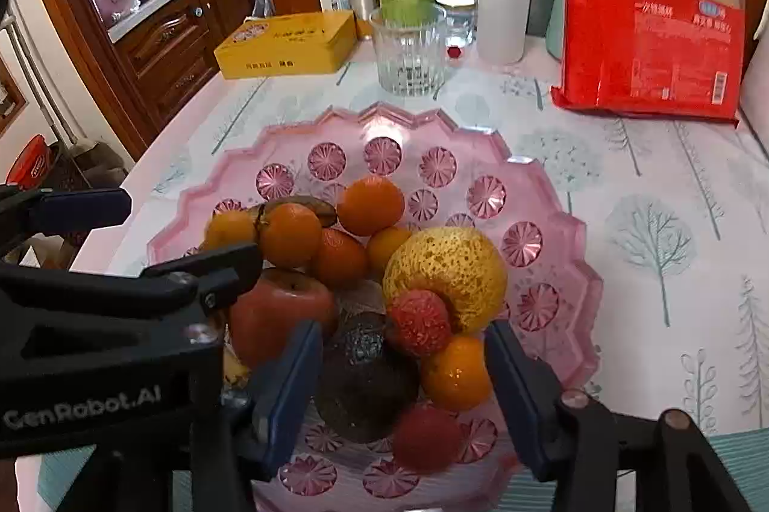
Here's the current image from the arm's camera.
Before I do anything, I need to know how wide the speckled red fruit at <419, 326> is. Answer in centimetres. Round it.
3 cm
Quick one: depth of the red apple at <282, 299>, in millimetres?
193 mm
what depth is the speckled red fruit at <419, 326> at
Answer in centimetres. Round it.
17 cm
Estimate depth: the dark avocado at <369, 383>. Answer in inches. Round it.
7 in
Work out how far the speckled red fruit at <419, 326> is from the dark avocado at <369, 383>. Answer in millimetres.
38 mm
